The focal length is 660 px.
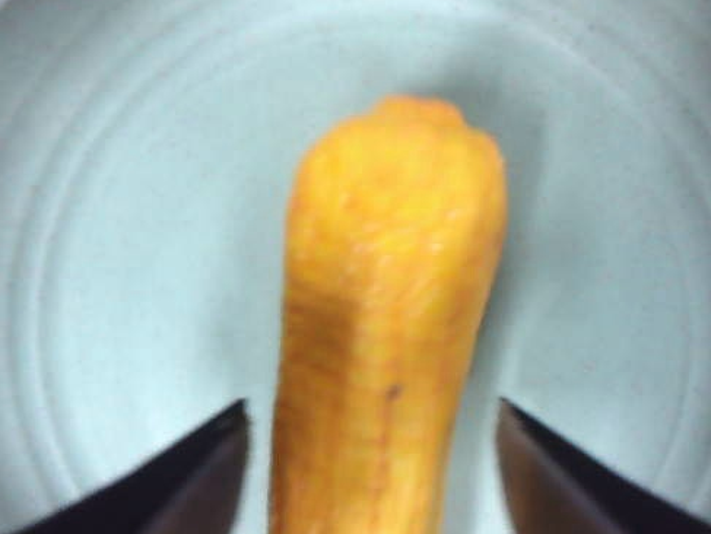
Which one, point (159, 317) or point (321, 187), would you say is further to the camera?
point (159, 317)

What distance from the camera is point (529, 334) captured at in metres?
0.15

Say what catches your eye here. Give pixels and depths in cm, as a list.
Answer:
- yellow-orange corn [384, 378]: 11.2 cm
- pale-green plate [70, 232]: 15.1 cm

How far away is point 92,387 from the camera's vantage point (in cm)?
15.5

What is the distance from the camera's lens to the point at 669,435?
0.470 feet

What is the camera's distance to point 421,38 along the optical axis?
14.3 centimetres

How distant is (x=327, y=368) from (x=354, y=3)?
0.08m

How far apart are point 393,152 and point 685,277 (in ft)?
0.24

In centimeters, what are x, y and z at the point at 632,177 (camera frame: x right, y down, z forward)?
(5.9, -1.9, 14.0)

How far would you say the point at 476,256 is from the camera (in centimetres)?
11.2

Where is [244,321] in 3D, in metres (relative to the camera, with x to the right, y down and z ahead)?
(-0.026, 0.013, 0.152)

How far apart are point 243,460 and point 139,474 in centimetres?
3.0

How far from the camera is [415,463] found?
0.11 m

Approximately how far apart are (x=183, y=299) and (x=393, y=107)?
67 millimetres

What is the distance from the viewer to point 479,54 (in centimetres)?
14.2

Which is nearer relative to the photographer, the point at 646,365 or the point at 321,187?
the point at 321,187

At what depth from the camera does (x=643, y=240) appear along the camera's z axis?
14.1 cm
